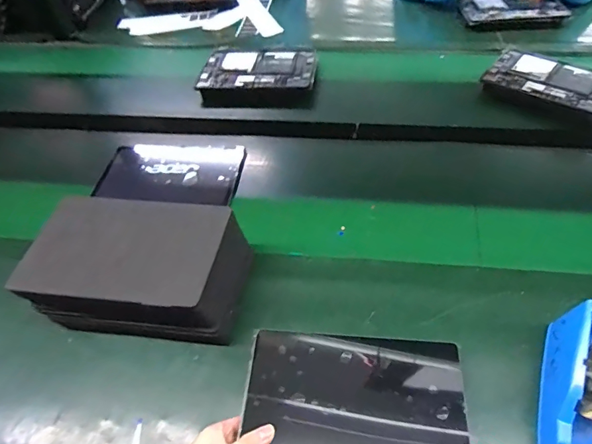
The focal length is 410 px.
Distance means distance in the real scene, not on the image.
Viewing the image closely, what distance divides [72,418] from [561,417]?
0.592 m

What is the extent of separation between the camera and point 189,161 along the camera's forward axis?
2.651ft

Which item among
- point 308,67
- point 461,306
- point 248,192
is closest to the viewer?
point 461,306

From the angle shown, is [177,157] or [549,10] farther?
[549,10]

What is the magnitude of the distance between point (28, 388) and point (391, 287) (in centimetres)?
51.8

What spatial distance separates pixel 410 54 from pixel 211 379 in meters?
0.850

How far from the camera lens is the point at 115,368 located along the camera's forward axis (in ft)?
1.889

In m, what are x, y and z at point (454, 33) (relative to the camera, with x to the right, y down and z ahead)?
(0.418, -0.484, 1.082)

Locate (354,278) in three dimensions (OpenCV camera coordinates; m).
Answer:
(0.089, 0.086, 0.595)

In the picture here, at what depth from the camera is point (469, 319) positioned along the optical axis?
1.706 ft

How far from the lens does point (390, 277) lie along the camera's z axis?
1.906ft

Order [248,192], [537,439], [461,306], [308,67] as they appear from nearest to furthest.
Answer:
[537,439] < [461,306] < [248,192] < [308,67]

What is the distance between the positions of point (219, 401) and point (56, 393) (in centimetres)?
22.6

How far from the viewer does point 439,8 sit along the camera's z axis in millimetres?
1104

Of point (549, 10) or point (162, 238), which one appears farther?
point (549, 10)

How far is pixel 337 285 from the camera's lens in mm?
592

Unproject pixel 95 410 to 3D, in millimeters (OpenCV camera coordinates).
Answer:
(-255, 247, 546)

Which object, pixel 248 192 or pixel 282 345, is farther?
pixel 248 192

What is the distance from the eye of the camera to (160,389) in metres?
0.539

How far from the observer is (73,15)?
1.243 metres

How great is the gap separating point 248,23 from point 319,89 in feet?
1.326

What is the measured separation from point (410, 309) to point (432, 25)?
34.88 inches

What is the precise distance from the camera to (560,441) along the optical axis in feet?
1.246
